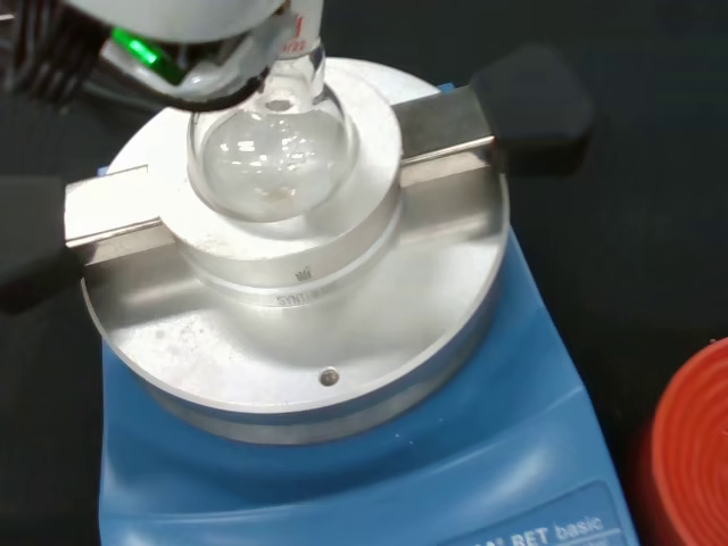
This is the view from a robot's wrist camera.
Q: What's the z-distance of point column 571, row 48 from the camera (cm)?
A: Somewhere near 38.6 cm.
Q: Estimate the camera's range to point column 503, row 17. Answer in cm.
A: Somewhere near 40.1 cm.
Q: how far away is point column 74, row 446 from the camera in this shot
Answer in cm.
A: I'd say 28.8 cm.
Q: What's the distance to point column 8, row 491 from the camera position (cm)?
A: About 28.0 cm from the camera.
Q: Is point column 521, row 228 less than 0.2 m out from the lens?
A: no
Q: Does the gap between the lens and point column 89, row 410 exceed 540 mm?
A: no
